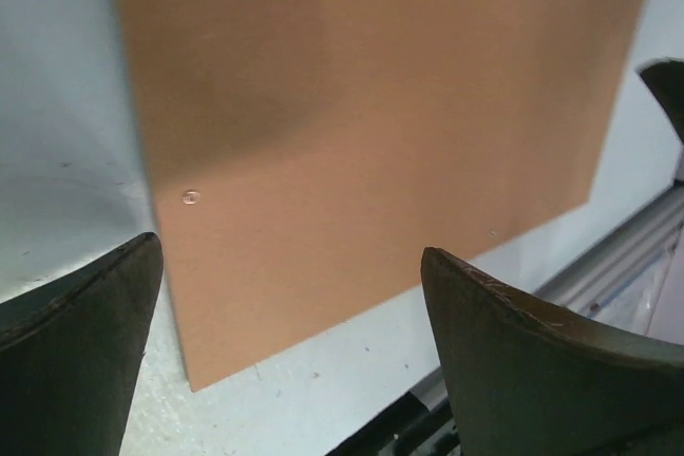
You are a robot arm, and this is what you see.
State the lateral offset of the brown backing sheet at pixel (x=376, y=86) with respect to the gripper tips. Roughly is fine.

35mm right

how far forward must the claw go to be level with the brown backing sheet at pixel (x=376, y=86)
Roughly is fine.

72mm

